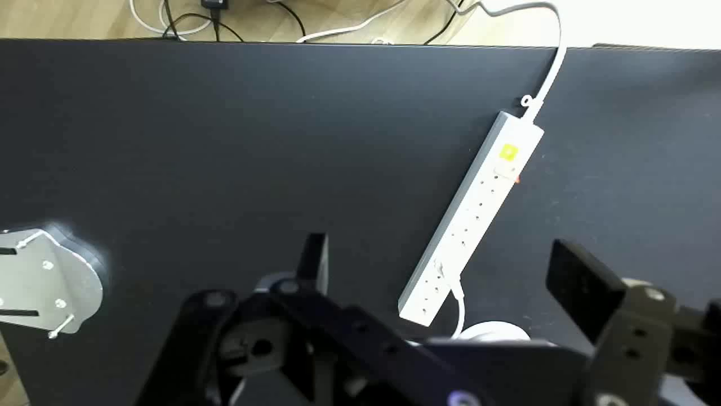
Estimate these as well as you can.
**how far apart the white curve at <495, 331> and the spot at <349, 119>
[A] 15.9in [B] 27.6in**
A

**What's the camera's distance to the spot at <668, 25>?
[A] 47.1in [B] 24.5in**
A

**What is the distance between the strip at <473, 217> and the spot at <668, 25>, measured point to point?
[A] 430.6in [B] 200.5in [C] 93.4in [D] 43.5in**
D

**Guess how far the spot at <565, 215> is from the lens.
[A] 11.7in [B] 32.4in [C] 23.1in [D] 16.5in**
C

**I need to know which of the white curve at <495, 331> and the strip at <473, 217> is farther from the camera.
[A] the strip [B] the white curve**
B

**Okay, the spot at <349, 119> versus the spot at <170, 257>: which one's closer to the camera?
[A] the spot at <349, 119> [B] the spot at <170, 257>**
A

**Tell me the distance between the camera and the spot at <203, 166>.
[A] 31.6in [B] 22.4in**
B

**What's the range from the camera to the spot at <397, 61>?
[A] 20.1in [B] 31.6in**
A

